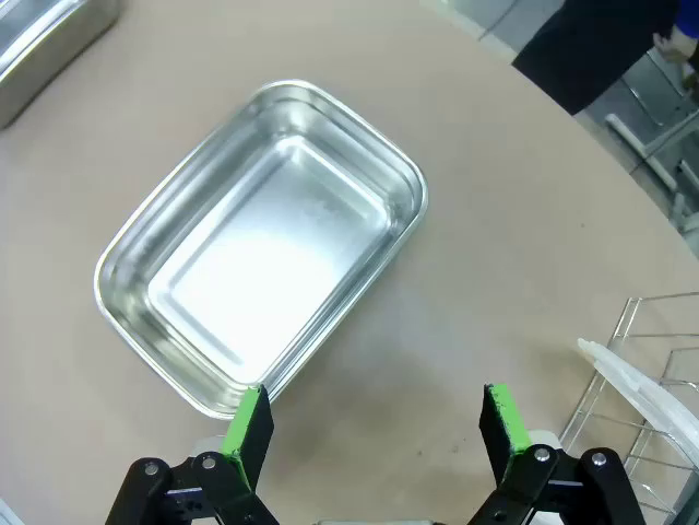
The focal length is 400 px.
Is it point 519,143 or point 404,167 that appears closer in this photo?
point 404,167

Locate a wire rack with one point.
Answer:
(600, 378)

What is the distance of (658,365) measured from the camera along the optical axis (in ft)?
0.923

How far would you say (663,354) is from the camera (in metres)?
0.284

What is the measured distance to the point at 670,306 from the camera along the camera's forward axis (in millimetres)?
293

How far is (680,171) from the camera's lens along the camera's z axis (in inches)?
55.25

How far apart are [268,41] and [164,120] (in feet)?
0.362

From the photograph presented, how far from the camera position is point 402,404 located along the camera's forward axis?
0.836 feet

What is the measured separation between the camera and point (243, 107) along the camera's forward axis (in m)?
0.220

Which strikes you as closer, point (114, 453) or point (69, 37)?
point (114, 453)

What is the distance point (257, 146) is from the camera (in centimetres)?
26.4

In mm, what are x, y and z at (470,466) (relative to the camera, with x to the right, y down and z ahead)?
(86, 139, 252)

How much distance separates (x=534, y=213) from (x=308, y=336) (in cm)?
19.8

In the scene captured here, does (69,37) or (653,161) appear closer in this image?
(69,37)

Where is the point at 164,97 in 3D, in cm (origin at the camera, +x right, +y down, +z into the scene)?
(-15.0, -14.1, 27.3)

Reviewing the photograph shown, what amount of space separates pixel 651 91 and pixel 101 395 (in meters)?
2.334

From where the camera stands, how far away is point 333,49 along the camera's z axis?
29.5 centimetres

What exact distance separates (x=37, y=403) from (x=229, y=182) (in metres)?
0.230
